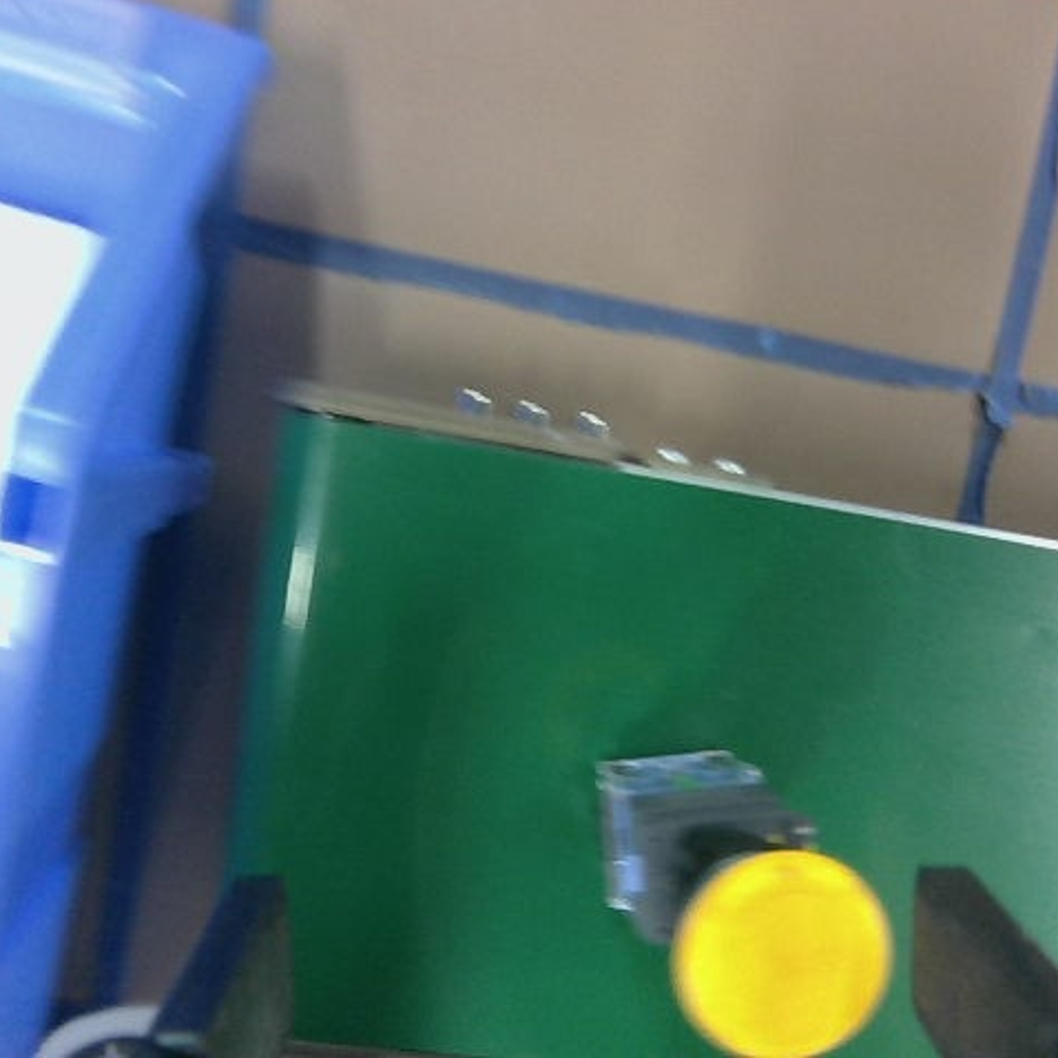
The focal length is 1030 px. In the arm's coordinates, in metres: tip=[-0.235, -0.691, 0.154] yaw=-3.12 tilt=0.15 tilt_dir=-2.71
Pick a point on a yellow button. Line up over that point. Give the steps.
Yellow button: pixel (784, 930)
Going straight down, the gripper lands at: (519, 752)
Offset right in the image ≈ 0.033 m
Offset up in the image ≈ -0.010 m
Image right, in the arm's axes = (cos(yaw), sin(yaw)) = (cos(-3.12), sin(-3.12)) = (-1.000, -0.022)
Image up, in the arm's axes = (-sin(yaw), cos(yaw)) = (0.022, -1.000)
Move = offset right × image right + offset up × image up = 0.033 × (-1.000, -0.022) + (-0.010) × (0.022, -1.000) = (-0.033, 0.009) m
Goal = tip + move = (-0.235, -0.691) + (-0.033, 0.009) = (-0.268, -0.682) m
Distance to move = √((-0.033)² + 0.009²) = 0.034 m
Lined up before moving (within 0.02 m)? 0.034 ≥ 0.02, so no
